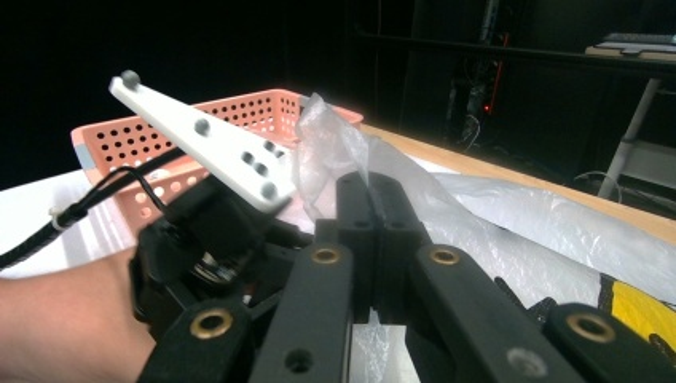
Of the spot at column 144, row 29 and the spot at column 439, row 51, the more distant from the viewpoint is the spot at column 439, row 51.
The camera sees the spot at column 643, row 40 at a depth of 1.0 m.
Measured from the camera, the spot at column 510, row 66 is 1.7 m away.
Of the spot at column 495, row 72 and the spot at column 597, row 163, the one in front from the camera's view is the spot at column 597, row 163.
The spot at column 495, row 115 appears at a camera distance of 1.9 m.
